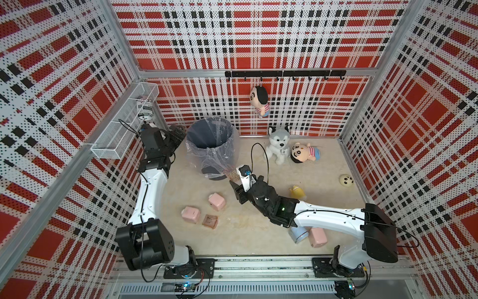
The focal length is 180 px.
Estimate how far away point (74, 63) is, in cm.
59.7
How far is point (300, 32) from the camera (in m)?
0.80
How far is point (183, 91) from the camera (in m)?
1.02
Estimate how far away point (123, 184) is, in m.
0.82
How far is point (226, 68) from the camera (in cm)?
91.5
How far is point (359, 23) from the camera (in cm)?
77.0
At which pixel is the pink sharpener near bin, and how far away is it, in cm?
(216, 201), 87.3 cm
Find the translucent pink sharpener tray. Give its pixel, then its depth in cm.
(209, 221), 88.3 cm
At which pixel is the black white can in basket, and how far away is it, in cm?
(144, 106), 79.6 cm
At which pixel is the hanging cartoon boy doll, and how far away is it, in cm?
(259, 96), 92.6 cm
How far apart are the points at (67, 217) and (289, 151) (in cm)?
99.3
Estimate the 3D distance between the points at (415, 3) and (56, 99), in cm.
128.8
